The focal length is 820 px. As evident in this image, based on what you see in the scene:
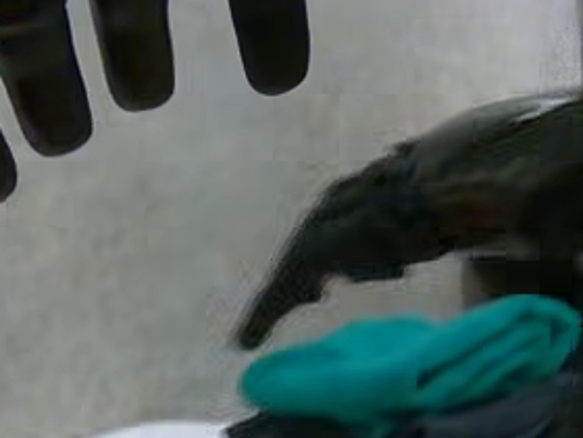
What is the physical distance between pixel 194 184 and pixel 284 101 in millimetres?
253

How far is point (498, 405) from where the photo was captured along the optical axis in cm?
52.4

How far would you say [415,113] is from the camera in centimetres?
160.8

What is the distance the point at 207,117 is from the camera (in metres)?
1.084

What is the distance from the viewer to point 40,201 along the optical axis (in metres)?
0.845

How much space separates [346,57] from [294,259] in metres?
1.121

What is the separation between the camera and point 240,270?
1.105 meters

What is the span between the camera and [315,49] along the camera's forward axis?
132.1 cm

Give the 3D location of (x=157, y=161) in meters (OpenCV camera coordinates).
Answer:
(-0.162, -0.067, 0.998)

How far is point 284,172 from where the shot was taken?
121.6cm

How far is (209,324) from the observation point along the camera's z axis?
1038mm

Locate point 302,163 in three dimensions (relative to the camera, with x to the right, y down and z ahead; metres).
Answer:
(0.017, -0.081, 1.262)

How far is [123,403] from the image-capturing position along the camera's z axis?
0.901 m

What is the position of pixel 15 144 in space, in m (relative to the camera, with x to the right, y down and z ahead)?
(-0.275, -0.073, 0.826)

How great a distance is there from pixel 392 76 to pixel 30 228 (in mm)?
879

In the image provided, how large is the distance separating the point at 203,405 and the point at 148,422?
0.098 metres
